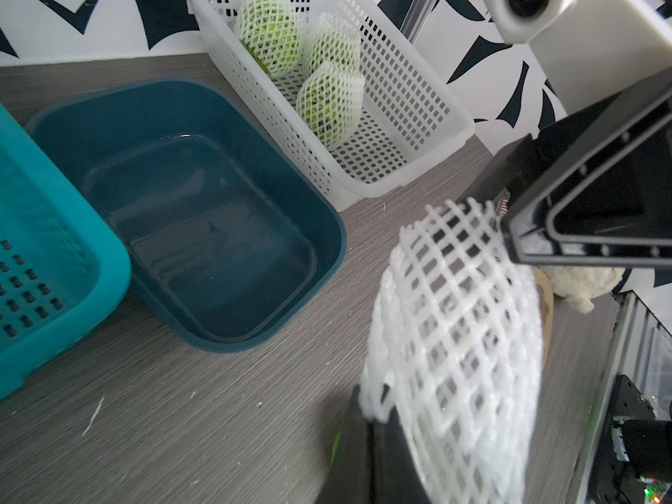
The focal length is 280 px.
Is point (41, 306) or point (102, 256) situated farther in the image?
point (41, 306)

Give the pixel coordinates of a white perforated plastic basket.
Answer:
(414, 87)

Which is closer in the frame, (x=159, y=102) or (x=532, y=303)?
(x=532, y=303)

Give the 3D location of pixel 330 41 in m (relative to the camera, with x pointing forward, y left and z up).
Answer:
(0.372, 0.005, 0.265)

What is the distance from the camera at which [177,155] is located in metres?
0.33

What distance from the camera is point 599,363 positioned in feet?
1.37

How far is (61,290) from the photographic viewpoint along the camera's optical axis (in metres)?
0.25

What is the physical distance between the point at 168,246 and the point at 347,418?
269 mm

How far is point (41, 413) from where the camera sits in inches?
8.79

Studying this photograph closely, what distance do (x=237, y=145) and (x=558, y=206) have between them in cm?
32.2

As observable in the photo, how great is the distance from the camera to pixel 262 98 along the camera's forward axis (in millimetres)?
320

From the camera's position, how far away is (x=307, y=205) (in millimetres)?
304

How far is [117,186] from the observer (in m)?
0.30

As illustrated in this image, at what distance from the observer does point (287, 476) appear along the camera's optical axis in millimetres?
247

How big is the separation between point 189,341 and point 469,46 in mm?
709

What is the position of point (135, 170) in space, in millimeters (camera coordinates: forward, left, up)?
(309, 201, 79)

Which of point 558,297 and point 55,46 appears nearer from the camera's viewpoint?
point 55,46

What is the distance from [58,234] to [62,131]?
0.10 meters
